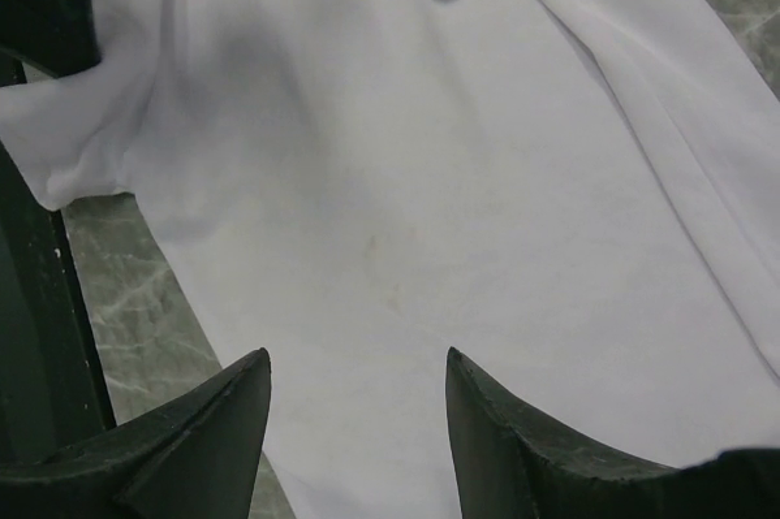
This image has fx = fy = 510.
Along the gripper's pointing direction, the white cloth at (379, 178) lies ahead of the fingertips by 18.1 centimeters.
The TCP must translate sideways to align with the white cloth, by 0.8 centimeters to the right.
